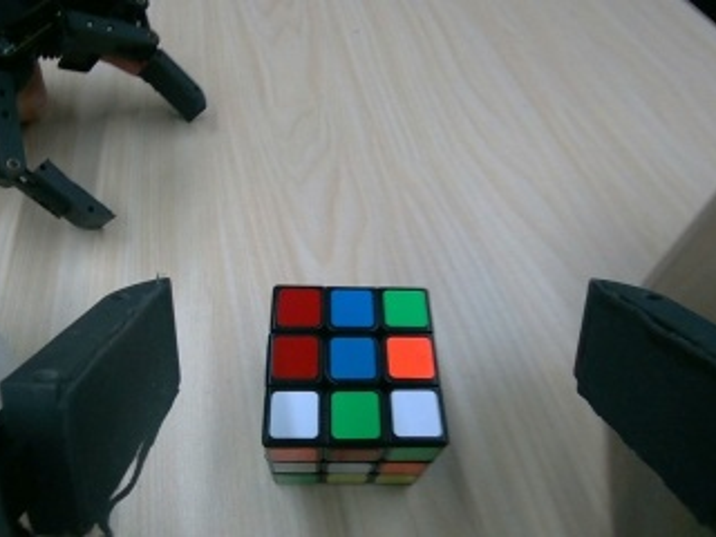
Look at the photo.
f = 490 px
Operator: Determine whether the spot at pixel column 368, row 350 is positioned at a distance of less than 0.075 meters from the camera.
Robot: no
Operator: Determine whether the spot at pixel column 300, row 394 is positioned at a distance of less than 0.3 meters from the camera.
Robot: yes
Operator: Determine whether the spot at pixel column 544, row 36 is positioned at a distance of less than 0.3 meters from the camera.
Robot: no
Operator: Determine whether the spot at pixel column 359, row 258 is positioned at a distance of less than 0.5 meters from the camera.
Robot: yes
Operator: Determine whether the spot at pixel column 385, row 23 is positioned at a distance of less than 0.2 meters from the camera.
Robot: no
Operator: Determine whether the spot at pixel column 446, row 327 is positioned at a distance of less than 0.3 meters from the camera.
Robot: yes
